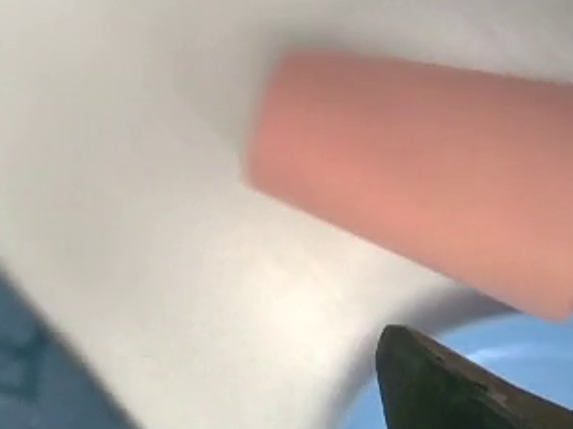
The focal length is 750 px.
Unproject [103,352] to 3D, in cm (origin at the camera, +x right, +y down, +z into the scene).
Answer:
(-9.5, 7.2, 37.7)

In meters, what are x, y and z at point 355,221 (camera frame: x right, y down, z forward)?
(0.026, 0.003, 0.299)

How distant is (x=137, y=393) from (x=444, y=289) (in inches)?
6.37

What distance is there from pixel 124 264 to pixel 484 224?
0.581 feet

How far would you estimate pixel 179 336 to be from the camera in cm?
37.0

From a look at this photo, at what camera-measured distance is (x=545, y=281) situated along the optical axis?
10.73 inches

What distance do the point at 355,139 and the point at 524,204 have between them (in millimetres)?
62

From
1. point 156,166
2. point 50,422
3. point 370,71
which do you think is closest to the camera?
point 370,71

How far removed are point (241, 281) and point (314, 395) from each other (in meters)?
0.07

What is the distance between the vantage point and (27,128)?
14.12 inches

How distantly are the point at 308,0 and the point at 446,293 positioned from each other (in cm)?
14.5

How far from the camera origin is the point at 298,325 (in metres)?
0.36

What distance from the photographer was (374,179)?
28.3cm

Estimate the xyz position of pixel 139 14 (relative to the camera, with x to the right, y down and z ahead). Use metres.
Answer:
(-0.069, -0.093, 0.342)

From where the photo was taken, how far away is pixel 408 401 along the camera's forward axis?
133mm

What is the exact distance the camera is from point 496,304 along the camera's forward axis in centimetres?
34.9

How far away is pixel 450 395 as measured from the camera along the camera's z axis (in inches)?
4.54

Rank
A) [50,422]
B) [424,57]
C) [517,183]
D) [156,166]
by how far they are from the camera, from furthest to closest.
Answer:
1. [50,422]
2. [156,166]
3. [424,57]
4. [517,183]

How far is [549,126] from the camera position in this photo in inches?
10.48

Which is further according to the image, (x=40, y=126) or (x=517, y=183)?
(x=40, y=126)

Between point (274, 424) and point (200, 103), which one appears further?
point (274, 424)

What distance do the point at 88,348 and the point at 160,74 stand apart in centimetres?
14.6

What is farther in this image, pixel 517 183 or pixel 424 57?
pixel 424 57
